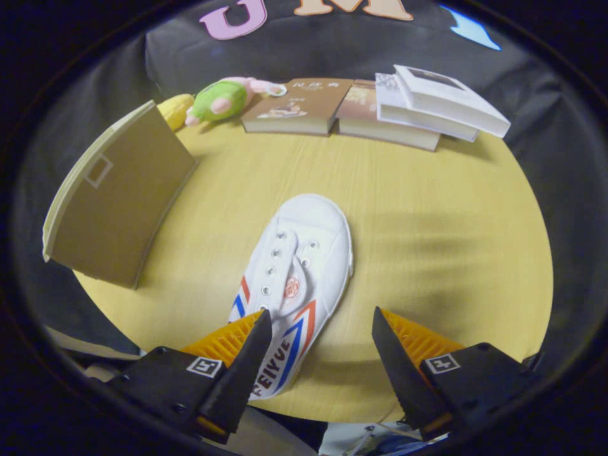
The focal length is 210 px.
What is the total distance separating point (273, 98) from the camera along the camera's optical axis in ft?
1.16

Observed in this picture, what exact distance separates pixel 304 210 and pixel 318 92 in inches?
13.28

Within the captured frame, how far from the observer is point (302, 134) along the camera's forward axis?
31.5 cm

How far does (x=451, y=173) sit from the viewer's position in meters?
0.24

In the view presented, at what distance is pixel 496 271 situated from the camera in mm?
164

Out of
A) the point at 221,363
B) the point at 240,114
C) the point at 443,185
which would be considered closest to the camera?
the point at 221,363

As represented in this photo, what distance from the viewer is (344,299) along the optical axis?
191 millimetres

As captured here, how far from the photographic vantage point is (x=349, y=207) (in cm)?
23.6

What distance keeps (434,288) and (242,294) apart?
19.1cm

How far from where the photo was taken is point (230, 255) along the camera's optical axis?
0.24 metres

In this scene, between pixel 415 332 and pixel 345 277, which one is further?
pixel 345 277

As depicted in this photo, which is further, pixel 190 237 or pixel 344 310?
pixel 190 237

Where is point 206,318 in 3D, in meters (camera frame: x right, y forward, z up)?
(-0.122, 0.209, -0.122)

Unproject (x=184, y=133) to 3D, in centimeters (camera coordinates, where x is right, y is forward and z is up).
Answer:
(-31.4, 41.7, 27.9)

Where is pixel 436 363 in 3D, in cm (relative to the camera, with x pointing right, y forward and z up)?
(5.4, 5.6, -6.6)

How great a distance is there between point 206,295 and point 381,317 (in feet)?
0.66

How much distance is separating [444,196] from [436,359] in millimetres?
233

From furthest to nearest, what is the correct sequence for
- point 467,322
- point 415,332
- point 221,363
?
point 467,322, point 415,332, point 221,363

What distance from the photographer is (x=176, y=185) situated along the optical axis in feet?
0.97

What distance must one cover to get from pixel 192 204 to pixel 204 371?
288mm

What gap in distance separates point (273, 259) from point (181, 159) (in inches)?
10.57

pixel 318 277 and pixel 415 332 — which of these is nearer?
pixel 415 332

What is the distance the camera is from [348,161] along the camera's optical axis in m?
0.27
